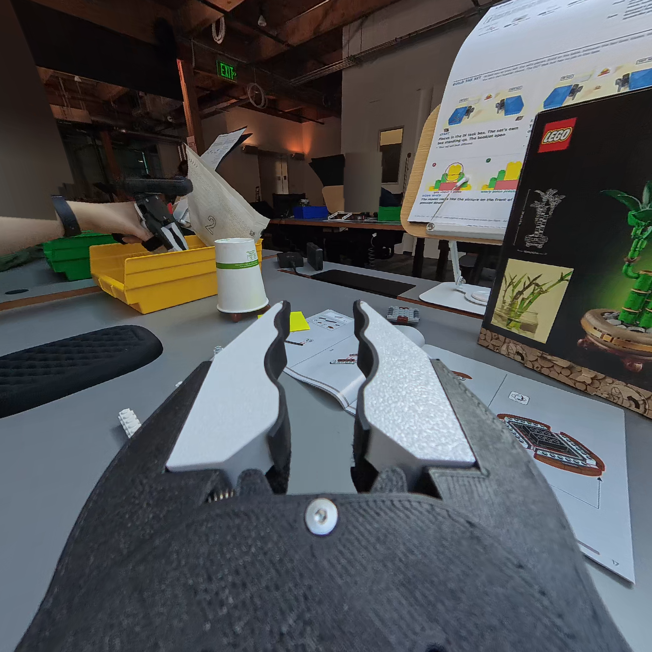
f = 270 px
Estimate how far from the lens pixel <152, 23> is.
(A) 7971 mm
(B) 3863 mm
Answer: B
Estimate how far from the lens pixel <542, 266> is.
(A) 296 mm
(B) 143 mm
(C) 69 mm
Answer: A
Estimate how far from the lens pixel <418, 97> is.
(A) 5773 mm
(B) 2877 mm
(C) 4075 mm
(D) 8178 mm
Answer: C
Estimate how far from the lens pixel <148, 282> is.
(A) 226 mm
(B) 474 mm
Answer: B
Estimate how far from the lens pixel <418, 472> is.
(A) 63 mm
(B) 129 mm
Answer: A
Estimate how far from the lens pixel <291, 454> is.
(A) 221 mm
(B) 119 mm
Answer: A
